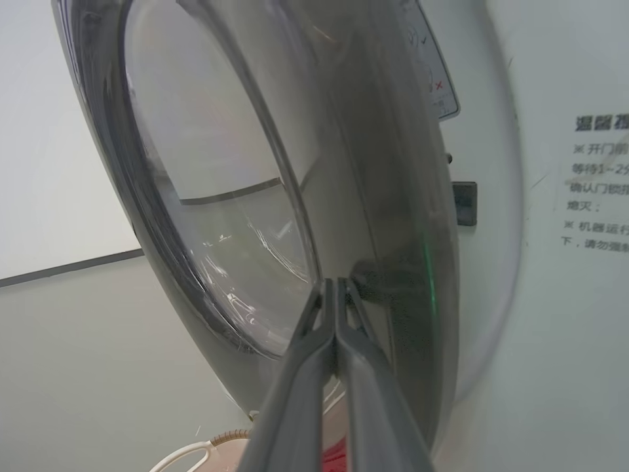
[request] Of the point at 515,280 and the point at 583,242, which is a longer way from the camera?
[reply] the point at 515,280
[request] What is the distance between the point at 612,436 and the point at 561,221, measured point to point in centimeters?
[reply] 11.0 centimetres
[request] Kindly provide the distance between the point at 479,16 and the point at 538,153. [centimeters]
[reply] 6.1 centimetres
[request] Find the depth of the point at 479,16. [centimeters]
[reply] 13.3 centimetres
